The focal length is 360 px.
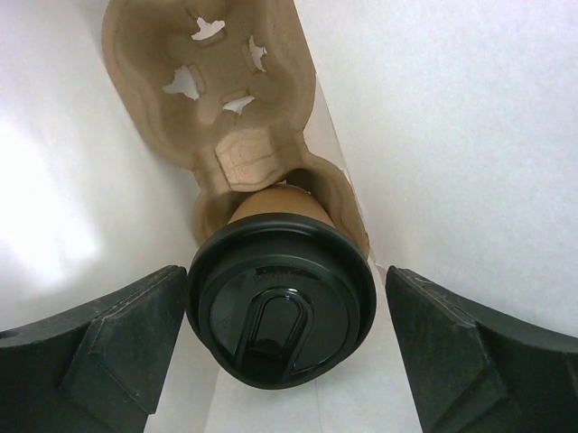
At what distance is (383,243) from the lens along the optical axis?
0.21 m

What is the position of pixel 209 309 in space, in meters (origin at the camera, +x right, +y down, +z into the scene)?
(-0.027, 0.034, 0.126)

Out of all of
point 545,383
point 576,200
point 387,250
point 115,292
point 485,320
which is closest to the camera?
point 545,383

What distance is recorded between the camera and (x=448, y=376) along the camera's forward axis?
9.4 cm

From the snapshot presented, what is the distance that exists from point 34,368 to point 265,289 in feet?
0.23

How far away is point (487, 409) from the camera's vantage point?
7.7 cm

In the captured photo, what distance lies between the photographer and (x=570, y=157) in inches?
5.20

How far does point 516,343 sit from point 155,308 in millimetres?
101

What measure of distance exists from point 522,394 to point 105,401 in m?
0.09

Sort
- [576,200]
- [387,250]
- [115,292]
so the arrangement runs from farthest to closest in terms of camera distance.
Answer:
[387,250] → [576,200] → [115,292]

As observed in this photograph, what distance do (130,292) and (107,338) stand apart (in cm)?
2.5

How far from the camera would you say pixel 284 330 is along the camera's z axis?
128 mm

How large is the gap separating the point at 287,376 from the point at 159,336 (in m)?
0.05

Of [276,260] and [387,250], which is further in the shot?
[387,250]

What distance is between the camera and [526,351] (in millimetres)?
64

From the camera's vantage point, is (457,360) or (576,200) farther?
(576,200)

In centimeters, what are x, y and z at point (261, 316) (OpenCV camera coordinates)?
(-0.9, 3.6, 12.6)

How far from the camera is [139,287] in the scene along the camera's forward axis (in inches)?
4.61

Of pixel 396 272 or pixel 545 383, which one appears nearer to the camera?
pixel 545 383

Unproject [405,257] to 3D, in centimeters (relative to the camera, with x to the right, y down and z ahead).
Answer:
(6.8, 2.4, 20.3)

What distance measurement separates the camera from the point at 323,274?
0.12 meters

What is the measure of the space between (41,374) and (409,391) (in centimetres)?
17.2

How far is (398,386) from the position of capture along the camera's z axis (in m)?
0.18
